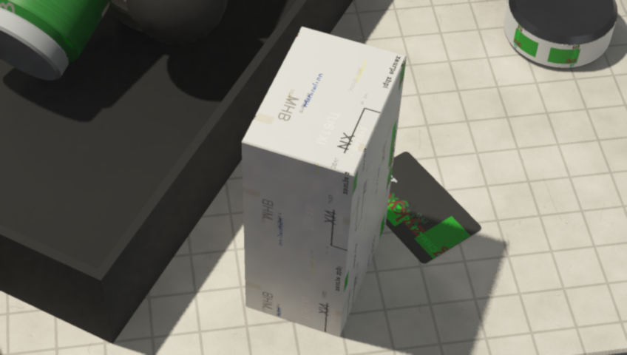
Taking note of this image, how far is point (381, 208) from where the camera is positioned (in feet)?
2.76

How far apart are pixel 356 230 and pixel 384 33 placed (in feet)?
0.93

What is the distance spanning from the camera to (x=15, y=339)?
0.82 m

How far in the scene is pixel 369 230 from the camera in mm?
819

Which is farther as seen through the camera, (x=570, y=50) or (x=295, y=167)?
(x=570, y=50)

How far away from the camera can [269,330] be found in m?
0.83

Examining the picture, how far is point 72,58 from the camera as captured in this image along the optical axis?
915 mm

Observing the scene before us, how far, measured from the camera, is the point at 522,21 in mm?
971

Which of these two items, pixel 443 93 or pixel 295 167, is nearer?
pixel 295 167

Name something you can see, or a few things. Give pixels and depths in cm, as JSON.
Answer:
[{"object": "card", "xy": [424, 211], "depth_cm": 89.7}]

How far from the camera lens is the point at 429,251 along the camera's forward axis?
87.6 centimetres

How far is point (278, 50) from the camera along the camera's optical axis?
35.59 inches

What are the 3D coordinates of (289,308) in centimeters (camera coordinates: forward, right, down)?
(82.6, -1.6, 8.5)

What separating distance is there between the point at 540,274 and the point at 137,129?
1.014 ft

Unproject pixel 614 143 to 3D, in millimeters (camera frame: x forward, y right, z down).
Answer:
(942, 224, -26)

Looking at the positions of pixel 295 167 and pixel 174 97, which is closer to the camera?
pixel 295 167

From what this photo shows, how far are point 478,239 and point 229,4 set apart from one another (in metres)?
0.29

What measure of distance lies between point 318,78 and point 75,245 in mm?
233
